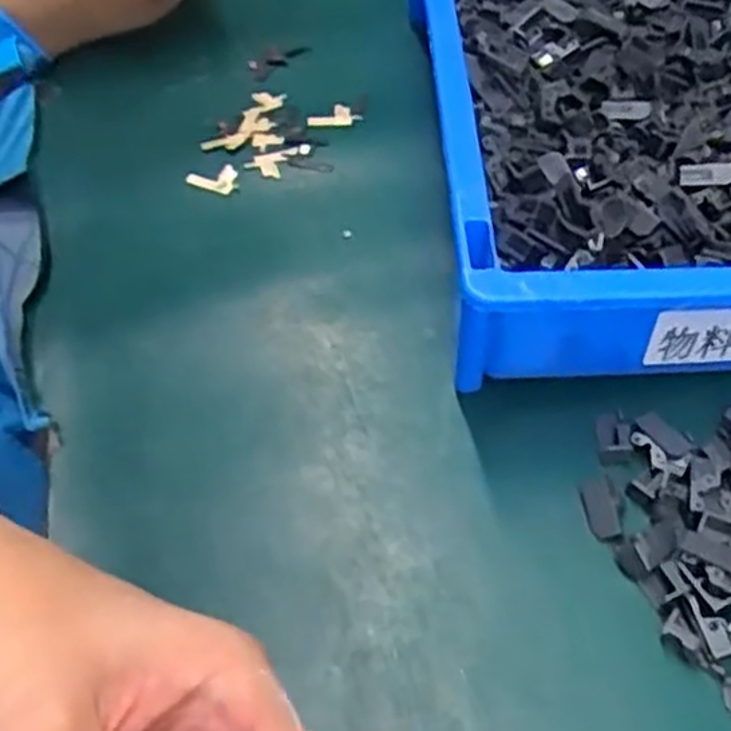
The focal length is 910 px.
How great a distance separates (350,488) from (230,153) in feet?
0.643

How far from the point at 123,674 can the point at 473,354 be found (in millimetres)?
175

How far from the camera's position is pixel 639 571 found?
0.291m

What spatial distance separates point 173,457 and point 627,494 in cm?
16.3

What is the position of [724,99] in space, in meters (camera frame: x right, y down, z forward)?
(0.164, -0.121, 0.399)

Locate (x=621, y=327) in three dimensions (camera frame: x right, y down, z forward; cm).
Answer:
(9.1, -1.4, 31.4)

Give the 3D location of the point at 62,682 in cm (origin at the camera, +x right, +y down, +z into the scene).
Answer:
(-5.8, 6.2, 18.4)

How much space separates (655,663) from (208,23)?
0.441 m

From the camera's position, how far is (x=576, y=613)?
0.944 feet

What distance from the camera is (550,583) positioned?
0.969 ft

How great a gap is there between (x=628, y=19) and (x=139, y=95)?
25.3 cm

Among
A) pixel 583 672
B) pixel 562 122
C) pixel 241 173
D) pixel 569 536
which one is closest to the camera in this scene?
pixel 583 672

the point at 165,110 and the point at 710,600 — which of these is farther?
the point at 165,110

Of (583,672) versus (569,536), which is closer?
(583,672)

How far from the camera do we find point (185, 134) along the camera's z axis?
1.492 ft

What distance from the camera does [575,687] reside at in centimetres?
27.3

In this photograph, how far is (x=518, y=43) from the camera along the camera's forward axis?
42.0 cm

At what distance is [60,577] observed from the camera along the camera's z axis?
0.208 m

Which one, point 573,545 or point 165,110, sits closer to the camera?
point 573,545

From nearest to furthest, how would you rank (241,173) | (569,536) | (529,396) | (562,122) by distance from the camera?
(569,536)
(529,396)
(562,122)
(241,173)

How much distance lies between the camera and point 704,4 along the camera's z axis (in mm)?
457

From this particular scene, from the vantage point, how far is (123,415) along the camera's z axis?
353 mm

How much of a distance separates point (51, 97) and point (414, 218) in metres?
0.207
